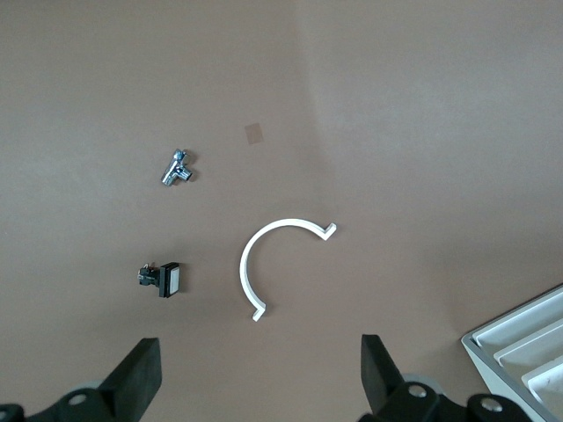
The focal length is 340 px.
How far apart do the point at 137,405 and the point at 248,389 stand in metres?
0.508

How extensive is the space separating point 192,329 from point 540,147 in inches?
24.88

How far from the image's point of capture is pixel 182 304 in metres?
0.568

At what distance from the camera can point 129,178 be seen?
54.9 centimetres

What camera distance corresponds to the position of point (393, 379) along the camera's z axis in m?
0.114

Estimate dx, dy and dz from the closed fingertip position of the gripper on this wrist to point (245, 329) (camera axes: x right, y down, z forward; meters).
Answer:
(-0.054, 0.129, 0.406)

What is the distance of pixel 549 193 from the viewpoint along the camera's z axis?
21.04 inches

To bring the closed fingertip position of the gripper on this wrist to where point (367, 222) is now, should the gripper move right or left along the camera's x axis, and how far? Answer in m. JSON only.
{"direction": "right", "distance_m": 0.143}

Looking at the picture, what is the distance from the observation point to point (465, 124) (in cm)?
52.7

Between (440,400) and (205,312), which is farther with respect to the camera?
(205,312)

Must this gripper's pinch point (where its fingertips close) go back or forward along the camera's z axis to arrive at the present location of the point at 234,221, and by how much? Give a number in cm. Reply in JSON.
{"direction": "forward", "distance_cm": 38.8}

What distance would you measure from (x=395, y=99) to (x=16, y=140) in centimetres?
60.8

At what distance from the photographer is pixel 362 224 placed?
54.7 cm

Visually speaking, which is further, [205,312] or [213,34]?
[205,312]

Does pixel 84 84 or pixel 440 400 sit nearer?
pixel 440 400

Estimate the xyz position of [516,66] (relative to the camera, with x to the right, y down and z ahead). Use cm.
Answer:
(35.5, -22.7, 51.6)

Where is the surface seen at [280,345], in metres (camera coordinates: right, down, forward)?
(-0.007, 0.219, 0.572)

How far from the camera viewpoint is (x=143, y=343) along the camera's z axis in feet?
0.482

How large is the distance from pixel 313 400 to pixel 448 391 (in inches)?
9.01

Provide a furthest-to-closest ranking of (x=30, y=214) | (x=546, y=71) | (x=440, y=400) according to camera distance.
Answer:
(x=30, y=214) > (x=546, y=71) > (x=440, y=400)

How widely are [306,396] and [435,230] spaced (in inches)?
13.85

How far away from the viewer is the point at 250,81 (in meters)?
0.528

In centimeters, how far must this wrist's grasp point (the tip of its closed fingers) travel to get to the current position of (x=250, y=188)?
39.8

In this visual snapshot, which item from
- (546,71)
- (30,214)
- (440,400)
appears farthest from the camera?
(30,214)

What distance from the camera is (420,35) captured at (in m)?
0.515

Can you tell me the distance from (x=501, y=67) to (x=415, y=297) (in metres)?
0.383

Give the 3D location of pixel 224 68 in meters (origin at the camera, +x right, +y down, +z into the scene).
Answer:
(-0.092, -0.228, 0.527)
